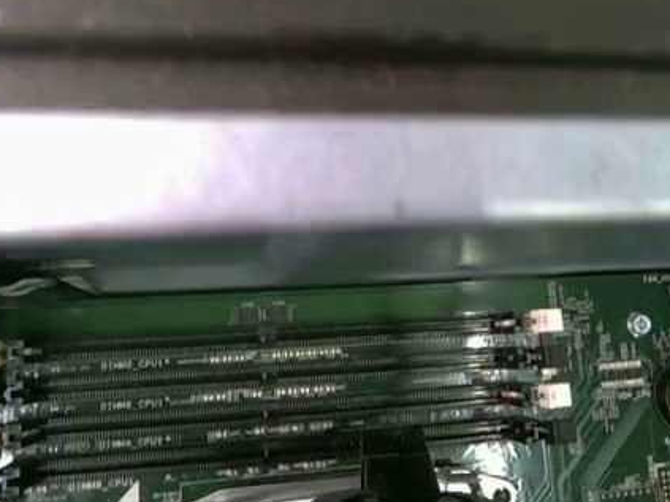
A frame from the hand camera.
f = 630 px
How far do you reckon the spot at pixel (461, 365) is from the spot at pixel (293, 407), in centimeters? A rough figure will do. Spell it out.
five centimetres
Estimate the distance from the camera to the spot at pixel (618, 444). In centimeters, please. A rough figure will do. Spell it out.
nineteen centimetres
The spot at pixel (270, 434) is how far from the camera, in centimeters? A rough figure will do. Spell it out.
eighteen centimetres
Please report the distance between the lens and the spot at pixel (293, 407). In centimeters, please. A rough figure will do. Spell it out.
eighteen centimetres
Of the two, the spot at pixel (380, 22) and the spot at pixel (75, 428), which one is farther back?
the spot at pixel (75, 428)
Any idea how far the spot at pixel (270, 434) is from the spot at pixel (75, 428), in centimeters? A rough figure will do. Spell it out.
five centimetres
